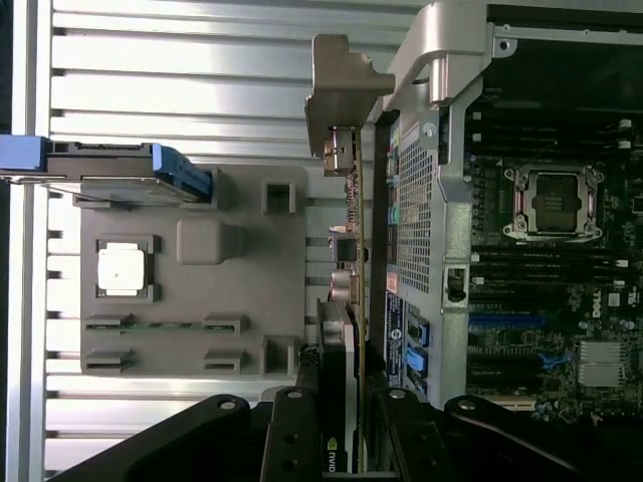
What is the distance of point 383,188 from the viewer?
38.1cm

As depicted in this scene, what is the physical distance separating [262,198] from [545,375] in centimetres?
32.5

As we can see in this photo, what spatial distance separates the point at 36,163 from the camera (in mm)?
231

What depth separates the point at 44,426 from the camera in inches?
15.41

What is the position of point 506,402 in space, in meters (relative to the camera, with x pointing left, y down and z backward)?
(-0.179, 0.151, -0.377)

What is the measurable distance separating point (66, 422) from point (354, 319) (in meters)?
0.392

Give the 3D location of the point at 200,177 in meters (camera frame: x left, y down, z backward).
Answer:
(0.097, -0.055, -0.318)

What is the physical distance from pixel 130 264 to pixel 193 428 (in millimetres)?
319

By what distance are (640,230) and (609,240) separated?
34 mm

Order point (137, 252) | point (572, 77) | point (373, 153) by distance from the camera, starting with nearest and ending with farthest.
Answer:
point (572, 77)
point (137, 252)
point (373, 153)

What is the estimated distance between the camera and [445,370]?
234mm

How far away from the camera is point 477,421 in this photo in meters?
0.094

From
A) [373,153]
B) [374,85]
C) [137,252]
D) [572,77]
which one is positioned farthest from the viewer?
[373,153]

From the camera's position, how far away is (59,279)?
0.389 meters

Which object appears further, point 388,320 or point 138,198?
point 388,320

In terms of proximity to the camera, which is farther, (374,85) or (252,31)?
(252,31)

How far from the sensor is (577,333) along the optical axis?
39.1 cm

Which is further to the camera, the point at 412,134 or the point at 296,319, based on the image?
the point at 296,319

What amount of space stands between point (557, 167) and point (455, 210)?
0.225 m

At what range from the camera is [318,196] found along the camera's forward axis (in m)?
0.398

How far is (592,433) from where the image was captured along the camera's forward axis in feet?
1.278

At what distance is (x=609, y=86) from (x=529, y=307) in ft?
0.673

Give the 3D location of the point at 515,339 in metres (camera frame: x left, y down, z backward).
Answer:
(-0.193, 0.093, -0.388)
